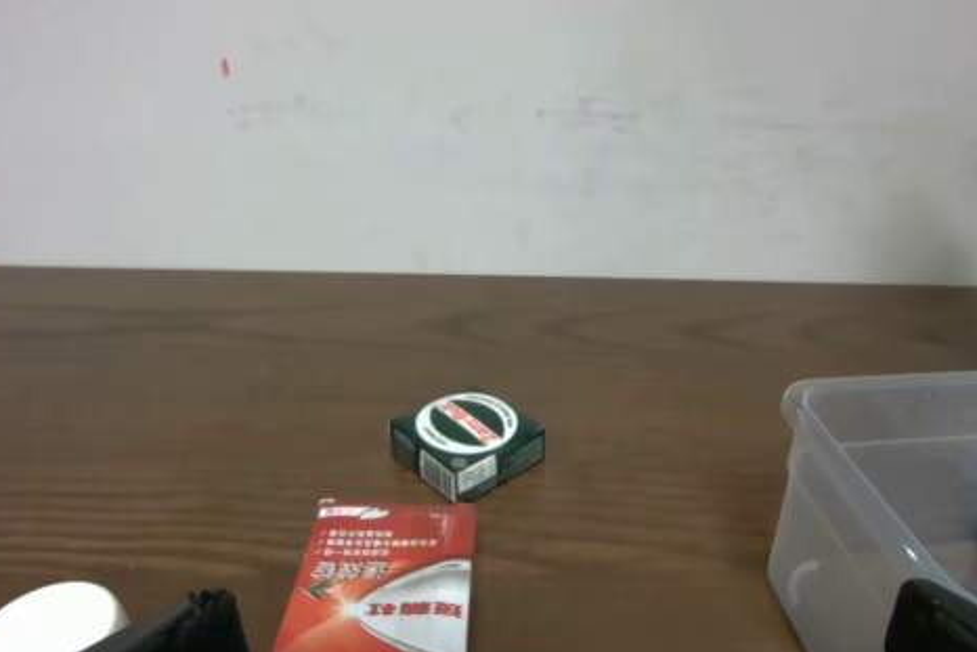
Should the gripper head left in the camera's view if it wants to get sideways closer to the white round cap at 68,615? Yes.
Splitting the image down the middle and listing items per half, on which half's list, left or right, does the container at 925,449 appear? Right.
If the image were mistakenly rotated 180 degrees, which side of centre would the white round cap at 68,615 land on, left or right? Right.
